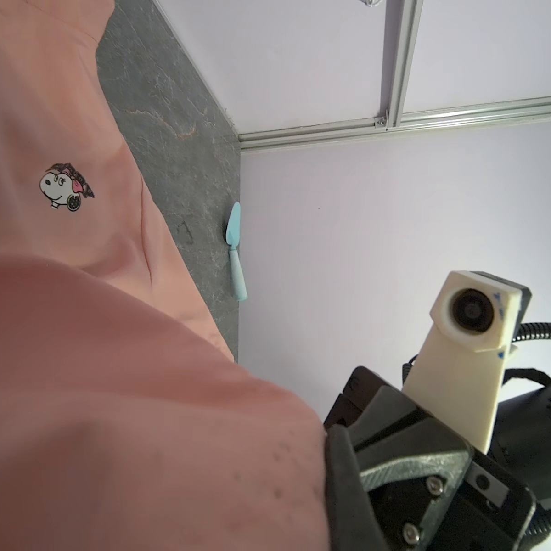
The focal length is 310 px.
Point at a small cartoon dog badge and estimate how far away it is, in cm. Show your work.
Pixel: (66, 187)
Opposite edges: (50, 200), (80, 174)
Size in the image = √((80 - 50)² + (200 - 174)²) = 40 px
Real size ≈ 3.4 cm
Depth = focal length · real size / size in the image = 310 · 3.4 / 40 = 26.4 cm
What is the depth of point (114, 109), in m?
0.359
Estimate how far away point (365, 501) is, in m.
0.063
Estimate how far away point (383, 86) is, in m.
0.683
